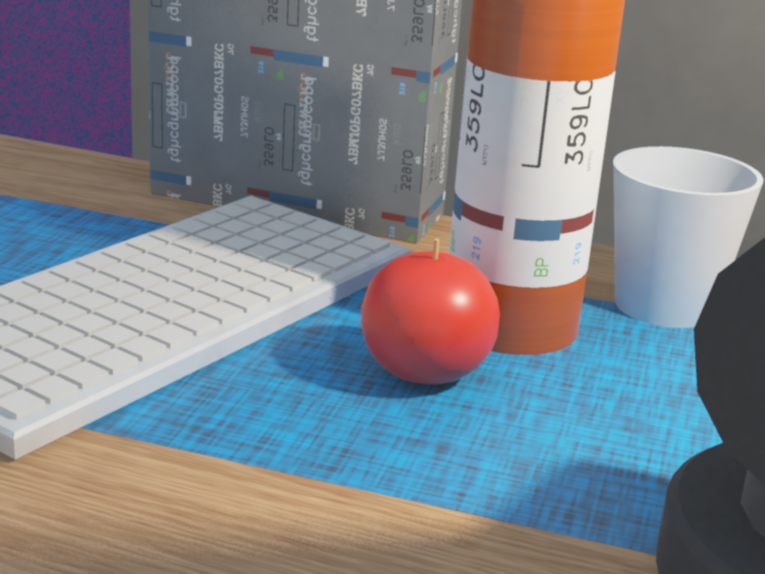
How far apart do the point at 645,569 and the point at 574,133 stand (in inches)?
8.93

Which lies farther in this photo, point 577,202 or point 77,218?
point 77,218

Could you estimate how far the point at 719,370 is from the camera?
0.45 m

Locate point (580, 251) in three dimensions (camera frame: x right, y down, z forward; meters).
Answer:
(0.105, -0.019, 0.674)

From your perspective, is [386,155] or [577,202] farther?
[386,155]

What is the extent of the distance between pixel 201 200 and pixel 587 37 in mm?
335

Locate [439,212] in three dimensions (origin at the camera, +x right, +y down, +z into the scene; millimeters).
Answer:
(38, -50, 861)

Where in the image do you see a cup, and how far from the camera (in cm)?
(676, 229), 69.5 cm

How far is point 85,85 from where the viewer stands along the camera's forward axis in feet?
9.87

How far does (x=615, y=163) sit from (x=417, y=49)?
0.465ft

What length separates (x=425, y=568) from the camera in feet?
1.66

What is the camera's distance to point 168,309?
66.8 cm

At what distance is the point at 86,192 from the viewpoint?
2.849 ft

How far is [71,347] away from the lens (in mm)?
623

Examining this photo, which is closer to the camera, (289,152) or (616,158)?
(616,158)

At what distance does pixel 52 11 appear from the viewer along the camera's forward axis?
292.5cm

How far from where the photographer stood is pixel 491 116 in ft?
2.10

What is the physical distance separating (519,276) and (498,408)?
0.08 meters
